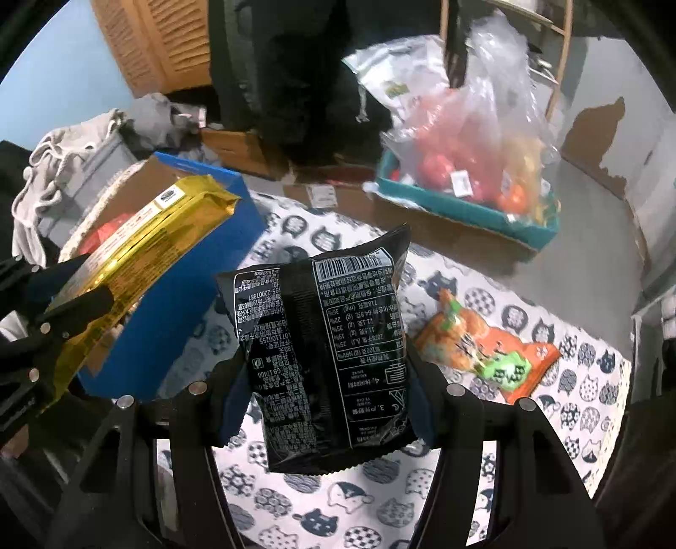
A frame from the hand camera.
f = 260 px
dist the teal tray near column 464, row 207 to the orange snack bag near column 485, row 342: 24.2 cm
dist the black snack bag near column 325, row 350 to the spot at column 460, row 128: 37.4 cm
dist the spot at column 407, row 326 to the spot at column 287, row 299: 22.1 cm
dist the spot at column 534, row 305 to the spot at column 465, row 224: 19.7 cm
